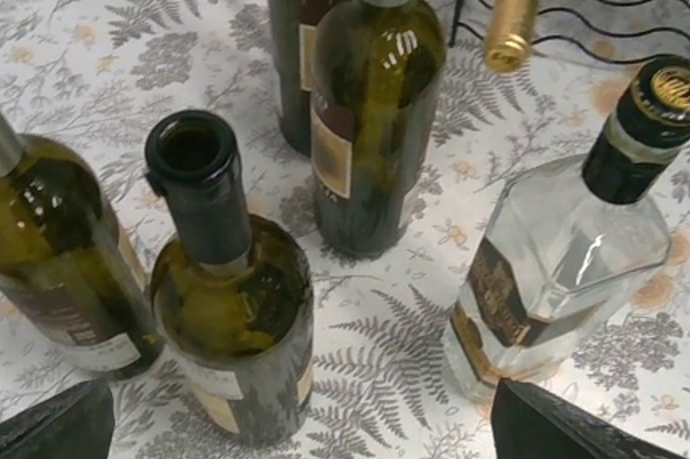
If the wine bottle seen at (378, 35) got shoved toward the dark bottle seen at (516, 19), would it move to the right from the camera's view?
Yes.
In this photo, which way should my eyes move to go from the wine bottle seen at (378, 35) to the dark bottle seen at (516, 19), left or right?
Right.
